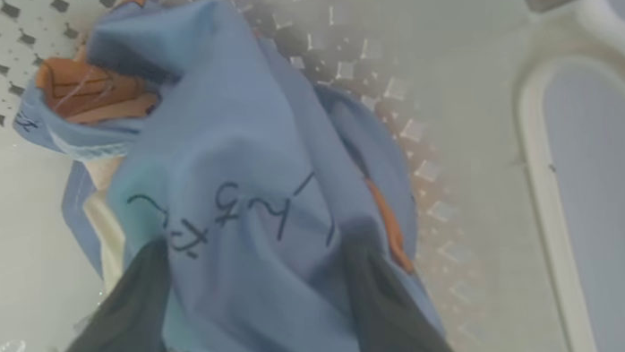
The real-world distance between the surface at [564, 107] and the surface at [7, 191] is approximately 32 centimeters.
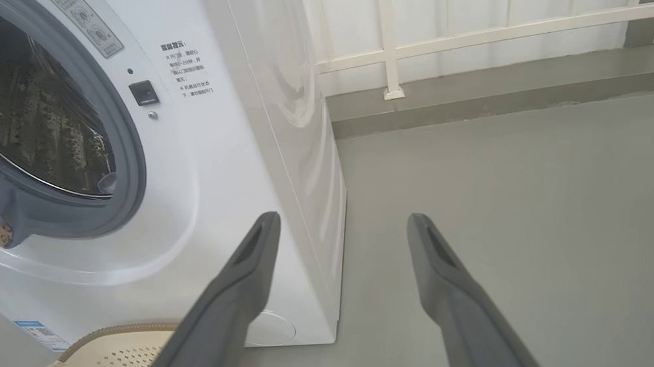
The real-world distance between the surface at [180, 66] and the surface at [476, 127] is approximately 90 centimeters.
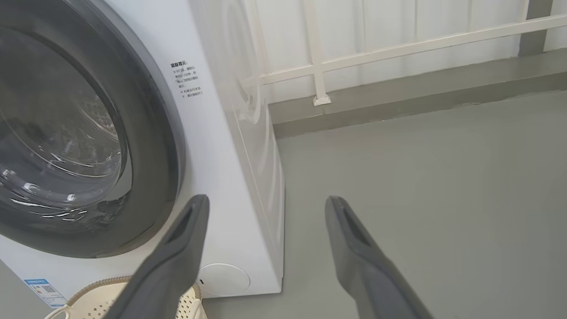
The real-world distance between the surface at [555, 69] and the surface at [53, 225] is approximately 151 centimeters.
